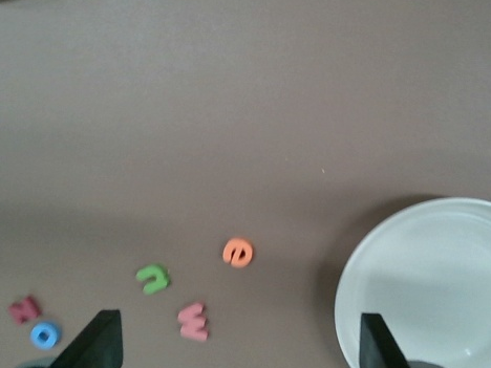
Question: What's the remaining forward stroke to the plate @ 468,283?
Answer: 18.8 centimeters

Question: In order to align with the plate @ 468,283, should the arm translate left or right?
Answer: right

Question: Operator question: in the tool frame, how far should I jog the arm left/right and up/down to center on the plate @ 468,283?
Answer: 18.8 centimeters right, then 6.0 centimeters down

